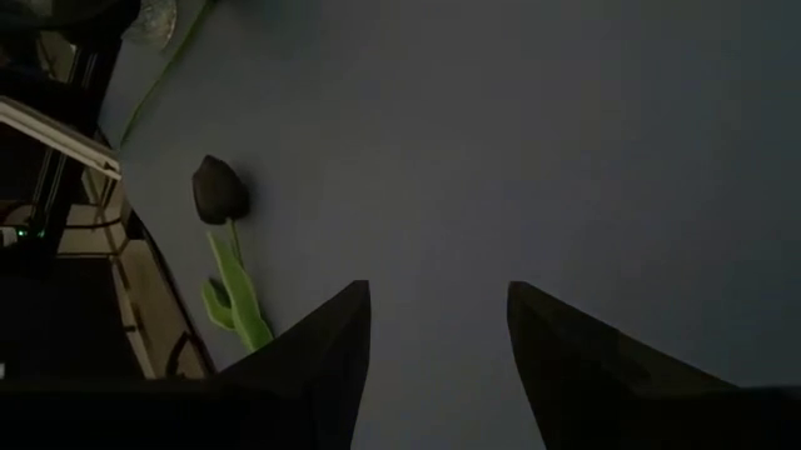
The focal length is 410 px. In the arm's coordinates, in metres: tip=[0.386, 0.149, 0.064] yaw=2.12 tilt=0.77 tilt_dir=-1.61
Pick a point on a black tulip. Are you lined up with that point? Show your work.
Black tulip: at (218, 186)
Where the gripper would land if lowered straight down: (540, 278)
Gap right in the image ≈ -0.203 m
Gap up in the image ≈ 0.051 m
Image right, in the arm's axes = (cos(yaw), sin(yaw)) = (cos(2.12), sin(2.12)) = (-0.522, 0.853)
Image up, in the arm's axes = (-sin(yaw), cos(yaw)) = (-0.853, -0.522)
Move = gap right × image right + gap up × image up = -0.203 × (-0.522, 0.853) + 0.051 × (-0.853, -0.522) = (0.062, -0.200) m
Target = tip + move = (0.386, 0.149) + (0.062, -0.200) = (0.448, -0.051) m
Length of the move = √(0.062² + (-0.200)²) = 0.209 m
Lined up (within 0.02 m)? 0.209 ≥ 0.02, so no
